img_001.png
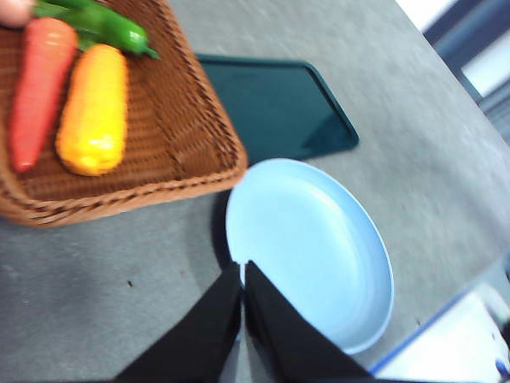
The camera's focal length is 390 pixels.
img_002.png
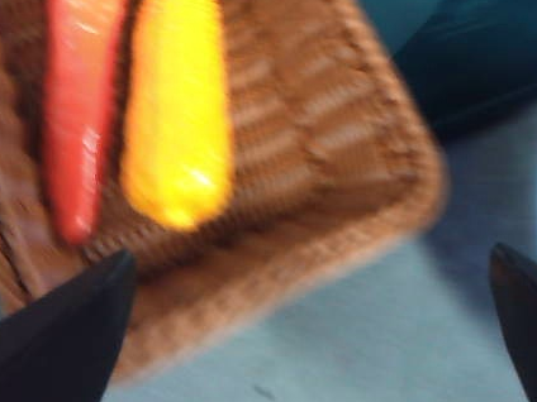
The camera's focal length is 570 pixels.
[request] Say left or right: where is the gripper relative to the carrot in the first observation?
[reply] Right
